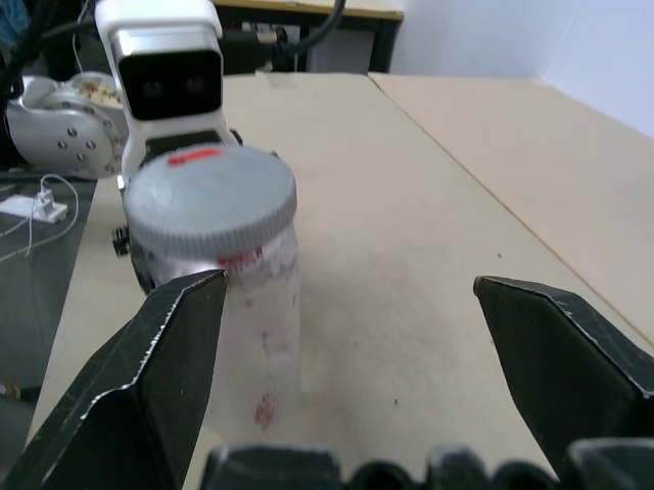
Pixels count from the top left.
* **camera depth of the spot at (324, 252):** 32.2 cm
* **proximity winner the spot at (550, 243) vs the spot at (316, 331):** the spot at (316, 331)
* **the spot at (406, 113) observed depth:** 59.5 cm
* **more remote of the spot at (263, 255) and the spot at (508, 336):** the spot at (263, 255)
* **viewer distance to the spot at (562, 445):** 7.1 cm
